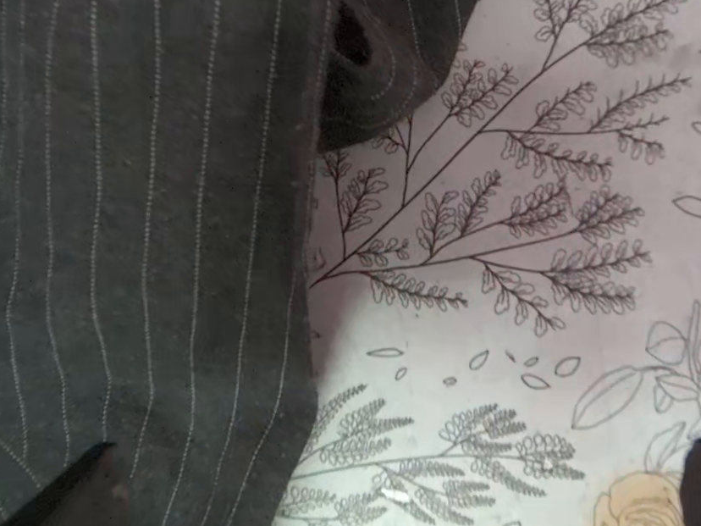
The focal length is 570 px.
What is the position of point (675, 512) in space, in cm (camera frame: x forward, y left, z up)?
(14.1, -7.8, -5.4)

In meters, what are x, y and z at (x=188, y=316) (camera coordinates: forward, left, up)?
(0.142, 0.037, -0.010)

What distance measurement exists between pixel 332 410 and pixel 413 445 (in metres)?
0.02

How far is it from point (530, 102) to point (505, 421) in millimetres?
75

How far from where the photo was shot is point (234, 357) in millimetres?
146

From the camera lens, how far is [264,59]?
0.11m

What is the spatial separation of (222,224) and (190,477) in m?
0.07

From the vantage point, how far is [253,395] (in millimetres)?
150

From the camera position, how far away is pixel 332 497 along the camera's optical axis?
0.534 feet

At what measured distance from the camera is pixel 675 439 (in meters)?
0.14

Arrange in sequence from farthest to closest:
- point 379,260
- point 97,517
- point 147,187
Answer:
point 379,260 > point 147,187 > point 97,517

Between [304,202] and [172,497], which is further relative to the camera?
[172,497]

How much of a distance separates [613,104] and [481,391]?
7.5 cm

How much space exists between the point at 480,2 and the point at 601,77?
3.5 cm

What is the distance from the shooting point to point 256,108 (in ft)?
0.39

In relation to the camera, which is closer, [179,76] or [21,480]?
[179,76]

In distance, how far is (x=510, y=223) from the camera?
14.1 cm

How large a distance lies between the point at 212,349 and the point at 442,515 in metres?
0.07

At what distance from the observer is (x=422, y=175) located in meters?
0.14

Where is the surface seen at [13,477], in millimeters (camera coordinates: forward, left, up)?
(173, 88, -51)

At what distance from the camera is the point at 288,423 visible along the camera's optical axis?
0.15 m

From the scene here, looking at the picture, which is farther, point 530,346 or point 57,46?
point 530,346

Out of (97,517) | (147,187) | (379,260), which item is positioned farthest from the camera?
(379,260)
